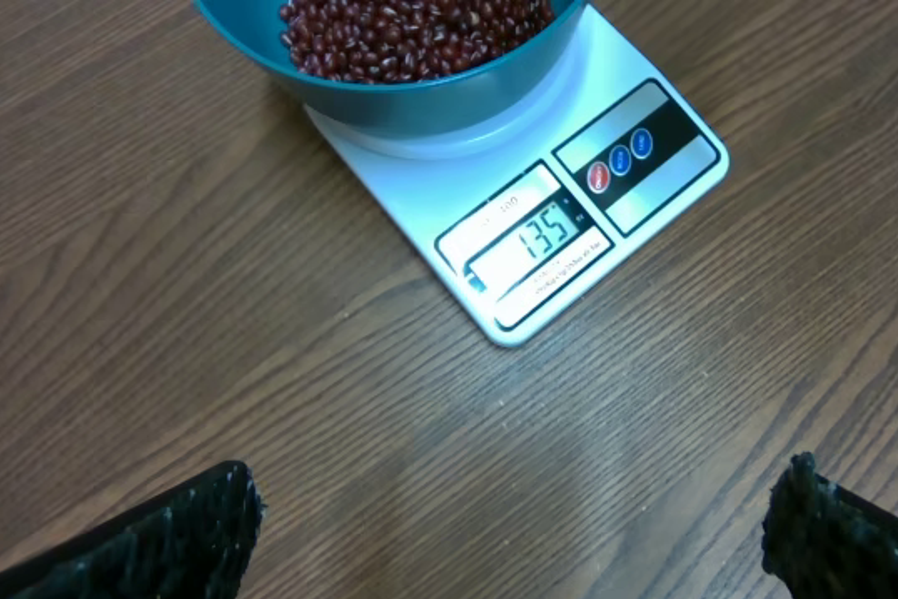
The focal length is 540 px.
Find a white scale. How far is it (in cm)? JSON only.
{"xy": [526, 197], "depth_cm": 26.0}
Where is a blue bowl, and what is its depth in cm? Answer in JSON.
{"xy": [426, 107], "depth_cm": 19.8}
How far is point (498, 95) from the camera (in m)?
0.21
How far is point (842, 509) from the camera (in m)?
0.08
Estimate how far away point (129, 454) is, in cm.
25.1
